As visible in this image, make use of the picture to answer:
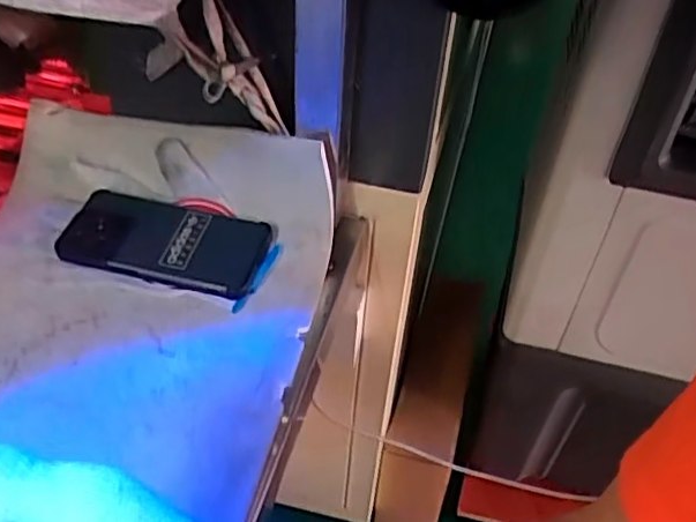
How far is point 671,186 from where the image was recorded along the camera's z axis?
0.645 meters

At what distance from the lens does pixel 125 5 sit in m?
0.415

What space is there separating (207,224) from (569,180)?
364 millimetres

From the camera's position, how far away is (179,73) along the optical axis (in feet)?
1.979

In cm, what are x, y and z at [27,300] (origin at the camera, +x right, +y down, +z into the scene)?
(-25.2, 3.1, 56.2)

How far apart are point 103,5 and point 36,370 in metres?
0.270

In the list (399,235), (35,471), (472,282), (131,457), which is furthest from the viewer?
(472,282)

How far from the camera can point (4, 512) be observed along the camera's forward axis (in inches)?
9.49

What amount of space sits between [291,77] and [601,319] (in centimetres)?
48.2

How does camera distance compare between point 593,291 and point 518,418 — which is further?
point 518,418

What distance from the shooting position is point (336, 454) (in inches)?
42.06

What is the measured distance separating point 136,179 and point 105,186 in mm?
28

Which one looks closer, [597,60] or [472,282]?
[597,60]

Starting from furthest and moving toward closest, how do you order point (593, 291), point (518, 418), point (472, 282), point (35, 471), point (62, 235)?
point (472, 282) → point (518, 418) → point (593, 291) → point (62, 235) → point (35, 471)

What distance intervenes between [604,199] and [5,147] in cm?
63.9

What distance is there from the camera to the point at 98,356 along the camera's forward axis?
0.525 meters

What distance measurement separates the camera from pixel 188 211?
612 mm

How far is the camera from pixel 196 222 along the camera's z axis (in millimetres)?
604

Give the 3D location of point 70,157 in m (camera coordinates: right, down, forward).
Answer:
(-0.249, -0.093, 0.642)

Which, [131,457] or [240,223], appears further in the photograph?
[240,223]

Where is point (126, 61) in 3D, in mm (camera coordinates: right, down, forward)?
(-186, -167, 597)

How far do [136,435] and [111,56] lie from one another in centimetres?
31.3

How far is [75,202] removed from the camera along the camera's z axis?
2.090ft
